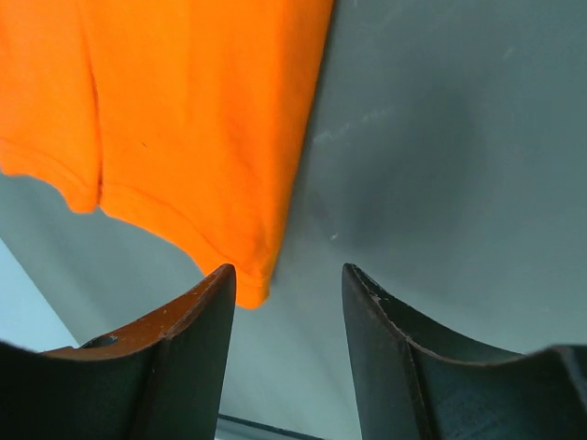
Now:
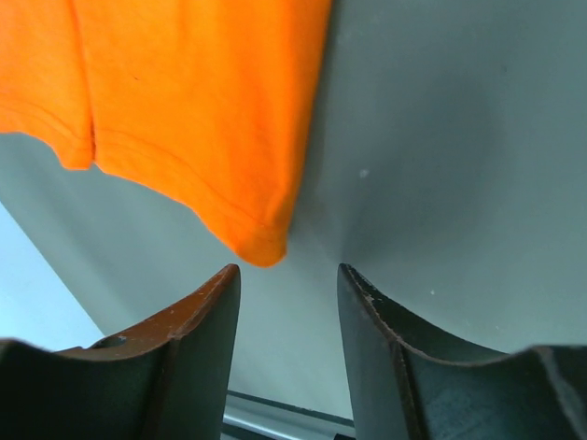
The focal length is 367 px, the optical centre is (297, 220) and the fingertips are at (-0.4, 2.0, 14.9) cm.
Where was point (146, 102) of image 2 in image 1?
[152, 165]
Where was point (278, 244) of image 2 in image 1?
[262, 289]
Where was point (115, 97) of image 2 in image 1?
[124, 158]
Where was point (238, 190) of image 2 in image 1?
[230, 245]
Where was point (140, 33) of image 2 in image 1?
[152, 111]
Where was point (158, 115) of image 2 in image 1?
[162, 176]
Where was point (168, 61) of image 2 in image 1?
[174, 134]
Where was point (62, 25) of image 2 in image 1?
[81, 96]
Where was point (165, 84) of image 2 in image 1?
[170, 152]
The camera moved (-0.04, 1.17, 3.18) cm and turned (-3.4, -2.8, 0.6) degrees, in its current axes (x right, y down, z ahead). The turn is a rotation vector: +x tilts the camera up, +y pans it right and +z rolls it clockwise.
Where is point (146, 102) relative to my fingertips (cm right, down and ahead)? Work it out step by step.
Same point in image 1: (152, 165)
Lens distortion: small
Without the rotation = (152, 165) rotated by (3.4, 2.8, -0.6) degrees = (170, 145)
Disparity in y = 145 - 102 = 43 px
Pixels from centre = 145 - 220 = -75 px
Depth = (focal length * move down - pixels from centre * move ahead) / disparity = (367 * 1.17 - (-75) * 3.18) / 43 = (429.39 - (-238.5)) / 43 = 667.89 / 43 = 15.5 cm
Right of the camera ~ -6.5 cm
Down from the camera ~ -5.1 cm
From the fingertips = (right, down, depth) - fingertips = (-6.5, -5.1, 15.5) - (-0.4, 2.0, 14.9) = (-6.1, -7.1, 0.6) cm
Between the fingers? no
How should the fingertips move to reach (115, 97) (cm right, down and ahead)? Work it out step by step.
Same point in image 1: (124, 158)
Lens distortion: small
Without the rotation = (124, 158) rotated by (3.4, 2.8, -0.6) degrees = (143, 139)
Disparity in y = 139 - 97 = 42 px
Pixels from centre = 139 - 220 = -81 px
Depth = (focal length * move down - pixels from centre * move ahead) / disparity = (367 * 1.17 - (-81) * 3.18) / 42 = (429.39 - (-257.58)) / 42 = 686.97 / 42 = 16.4 cm
Right of the camera ~ -8.3 cm
Down from the camera ~ -5.6 cm
From the fingertips = (right, down, depth) - fingertips = (-8.3, -5.6, 16.4) - (-0.4, 2.0, 14.9) = (-7.9, -7.6, 1.5) cm
Between the fingers? no
